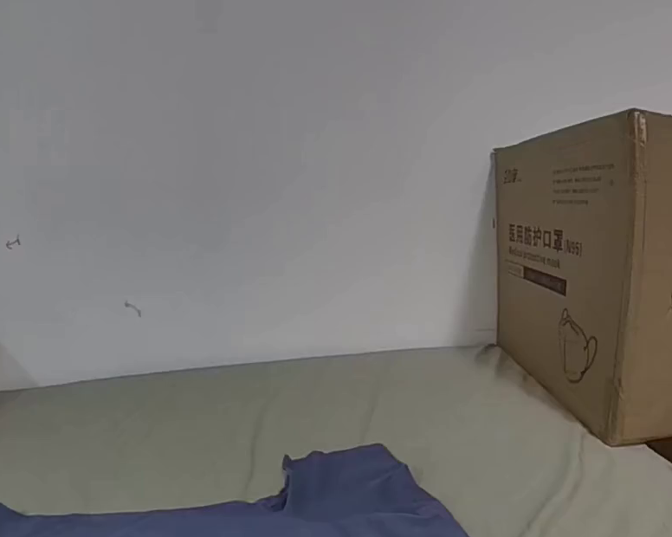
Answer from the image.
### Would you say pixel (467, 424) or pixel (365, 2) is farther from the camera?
Pixel (365, 2)

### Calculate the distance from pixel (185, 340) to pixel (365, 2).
Approx. 936 millimetres

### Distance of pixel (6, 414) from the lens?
Approx. 979 millimetres

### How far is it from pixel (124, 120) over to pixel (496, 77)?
Approx. 903 millimetres

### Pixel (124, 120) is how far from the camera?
Approx. 1141 millimetres

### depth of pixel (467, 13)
Approx. 1123 millimetres

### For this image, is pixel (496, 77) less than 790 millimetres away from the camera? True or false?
False

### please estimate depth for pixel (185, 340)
Approx. 1202 millimetres

